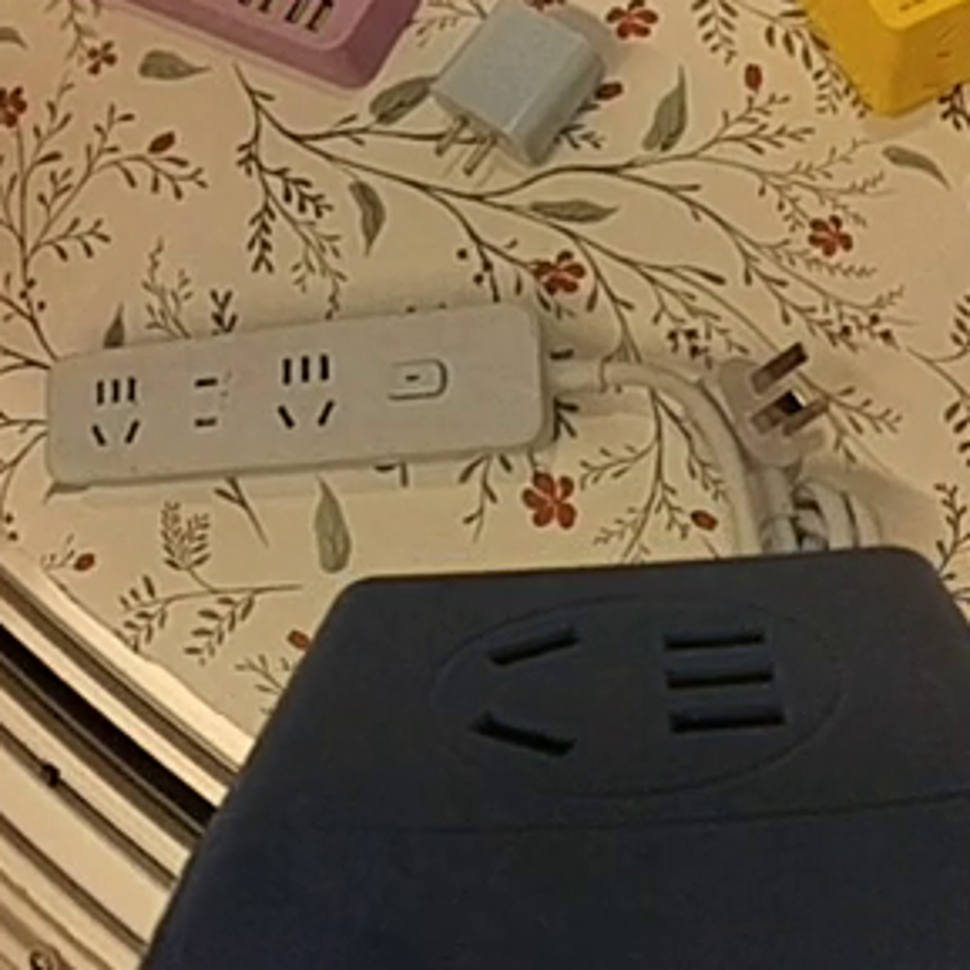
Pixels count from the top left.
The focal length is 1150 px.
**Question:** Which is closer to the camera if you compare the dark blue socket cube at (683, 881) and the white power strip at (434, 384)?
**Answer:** the dark blue socket cube

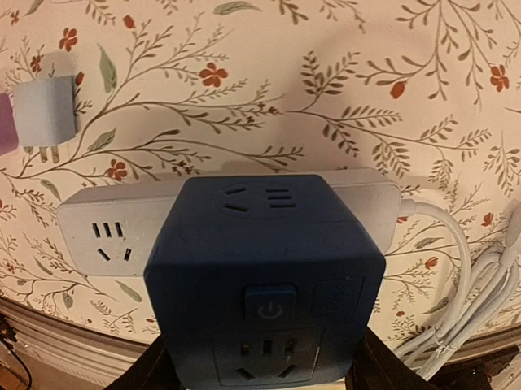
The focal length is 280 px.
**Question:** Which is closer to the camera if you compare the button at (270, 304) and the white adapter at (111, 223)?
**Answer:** the button

